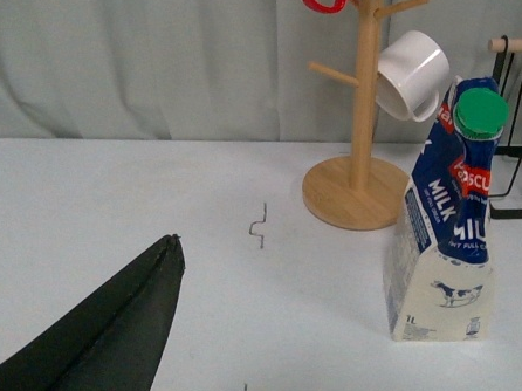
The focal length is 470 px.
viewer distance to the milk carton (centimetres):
32.3
